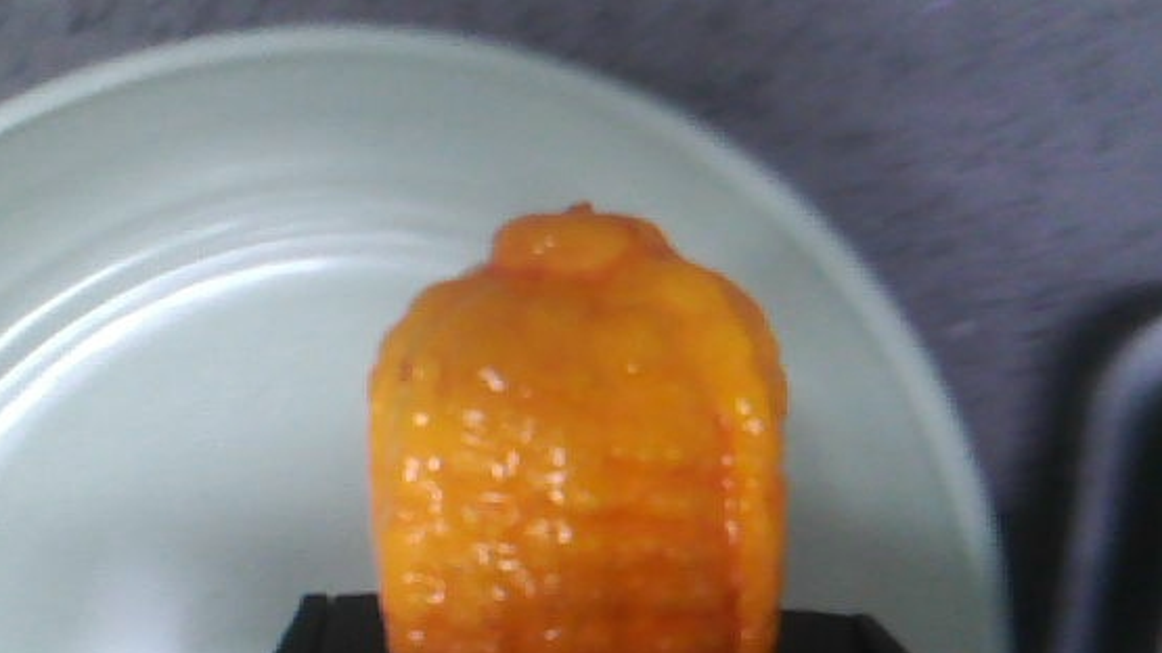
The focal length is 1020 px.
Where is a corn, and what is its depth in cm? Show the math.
Location: (578, 398)
Endpoints: (384, 603), (777, 603)
Apparent span = 777 - 384 = 393 px
Real span ≈ 3.7 cm
Depth = focal length × real span / apparent span = 1020 × 3.7 / 393 = 9.6 cm
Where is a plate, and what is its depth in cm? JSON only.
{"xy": [179, 241], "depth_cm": 14.9}
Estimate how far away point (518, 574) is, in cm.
9.0
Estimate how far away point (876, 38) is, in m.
0.171
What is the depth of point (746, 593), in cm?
9.5
